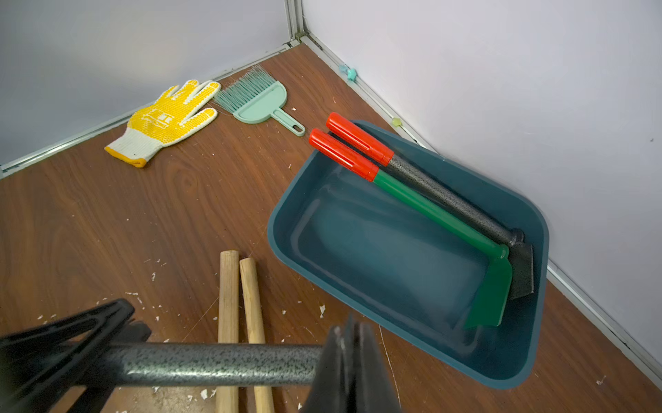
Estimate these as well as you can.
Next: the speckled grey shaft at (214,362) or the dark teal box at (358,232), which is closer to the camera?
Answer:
The speckled grey shaft
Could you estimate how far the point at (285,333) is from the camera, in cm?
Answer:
32.0 centimeters
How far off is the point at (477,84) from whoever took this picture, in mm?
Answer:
331 millimeters
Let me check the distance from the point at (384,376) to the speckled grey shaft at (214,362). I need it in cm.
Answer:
12.7 centimeters
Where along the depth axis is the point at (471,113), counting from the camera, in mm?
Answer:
361 millimeters
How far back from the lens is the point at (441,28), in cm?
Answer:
32.8 centimeters
